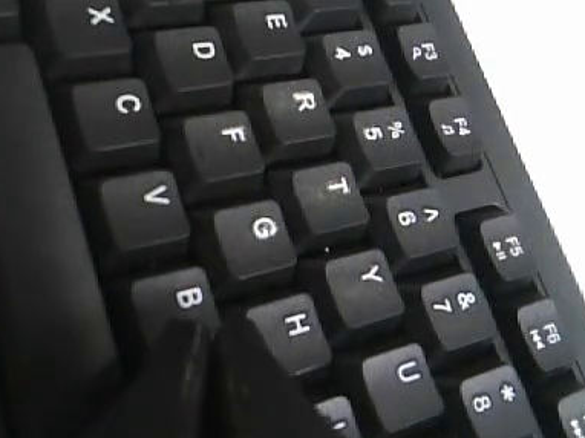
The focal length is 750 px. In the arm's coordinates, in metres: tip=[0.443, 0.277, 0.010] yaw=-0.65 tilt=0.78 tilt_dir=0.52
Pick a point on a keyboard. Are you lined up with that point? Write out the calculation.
Keyboard: at (115, 101)
Where the gripper would land if lowered straight down: (198, 415)
Gap right in the picture ≈ -0.017 m
Gap up in the picture ≈ 0.055 m
Picture right, in the arm's axes = (cos(yaw), sin(yaw)) = (cos(-0.65), sin(-0.65)) = (0.796, -0.605)
Picture up, in the arm's axes = (-sin(yaw), cos(yaw)) = (0.605, 0.796)
Move = gap right × picture right + gap up × picture up = -0.017 × (0.796, -0.605) + 0.055 × (0.605, 0.796) = (0.020, 0.054) m
Goal = tip + move = (0.443, 0.277) + (0.020, 0.054) = (0.463, 0.331) m
Length of the move = √(0.020² + 0.054²) = 0.058 m
Lined up (within 0.02 m)? 0.058 ≥ 0.02, so no
